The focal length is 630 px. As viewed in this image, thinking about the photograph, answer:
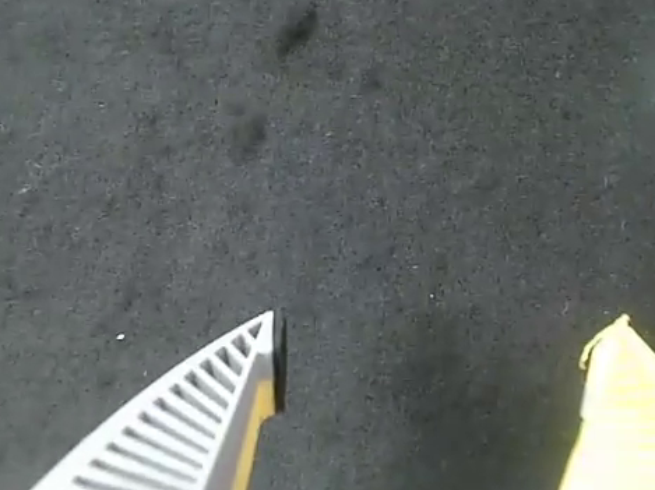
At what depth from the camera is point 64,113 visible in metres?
0.21

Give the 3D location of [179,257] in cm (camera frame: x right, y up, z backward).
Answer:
(-4.5, -0.4, -19.2)

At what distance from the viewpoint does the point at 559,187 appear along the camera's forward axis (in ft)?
0.61

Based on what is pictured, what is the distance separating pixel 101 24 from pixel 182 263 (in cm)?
9.5

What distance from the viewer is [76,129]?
0.686ft

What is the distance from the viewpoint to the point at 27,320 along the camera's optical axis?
0.19 meters

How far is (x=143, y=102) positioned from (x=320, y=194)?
70mm

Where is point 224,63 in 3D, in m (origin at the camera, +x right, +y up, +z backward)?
(-0.035, 0.061, -0.210)

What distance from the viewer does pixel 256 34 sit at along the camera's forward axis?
0.21m

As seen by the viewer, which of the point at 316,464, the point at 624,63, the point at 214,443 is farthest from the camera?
the point at 624,63

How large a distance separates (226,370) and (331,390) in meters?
0.07

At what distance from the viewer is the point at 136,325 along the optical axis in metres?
0.19

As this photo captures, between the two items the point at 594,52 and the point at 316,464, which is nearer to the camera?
the point at 316,464

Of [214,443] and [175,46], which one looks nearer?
[214,443]

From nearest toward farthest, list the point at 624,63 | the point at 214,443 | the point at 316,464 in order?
the point at 214,443 < the point at 316,464 < the point at 624,63

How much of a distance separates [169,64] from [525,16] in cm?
11.8

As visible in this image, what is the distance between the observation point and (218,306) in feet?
0.61

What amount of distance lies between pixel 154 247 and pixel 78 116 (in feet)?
0.18

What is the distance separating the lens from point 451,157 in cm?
19.2

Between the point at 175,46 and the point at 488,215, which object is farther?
the point at 175,46

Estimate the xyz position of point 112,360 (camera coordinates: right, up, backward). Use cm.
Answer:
(-6.3, -3.4, -18.5)

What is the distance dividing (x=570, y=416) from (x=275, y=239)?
0.09 meters

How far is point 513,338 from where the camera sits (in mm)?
175
